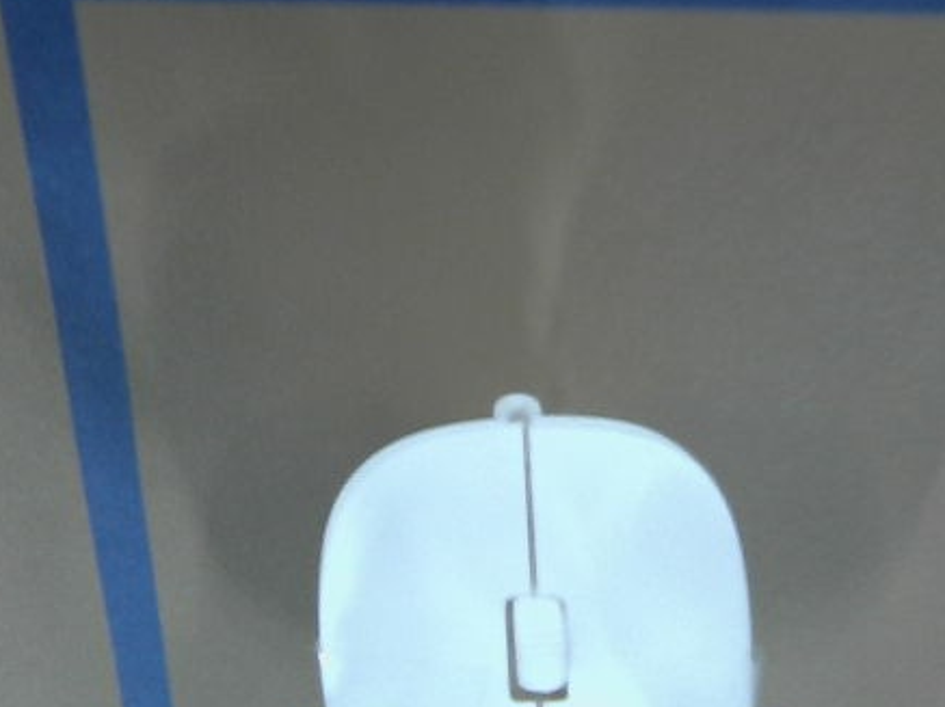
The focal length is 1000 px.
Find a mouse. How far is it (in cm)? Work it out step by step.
Position in the image: (535, 567)
Edge pixels: (321, 561), (742, 561)
Apparent size = 742 - 321 = 421 px
True size: about 5.5 cm
Depth = focal length * true size / apparent size = 1000 * 5.5 / 421 = 13.1 cm
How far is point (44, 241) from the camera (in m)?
0.15
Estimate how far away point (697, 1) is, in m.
0.14
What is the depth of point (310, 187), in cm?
14.8
